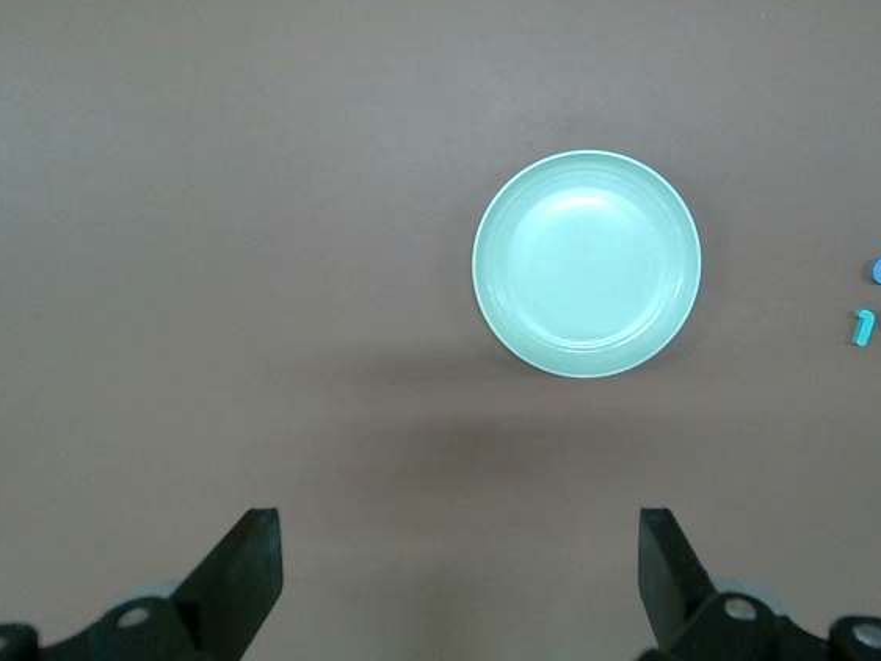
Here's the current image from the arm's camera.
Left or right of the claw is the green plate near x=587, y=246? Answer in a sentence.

I'd say right.

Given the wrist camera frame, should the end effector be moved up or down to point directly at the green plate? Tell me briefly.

Up, toward the green plate.

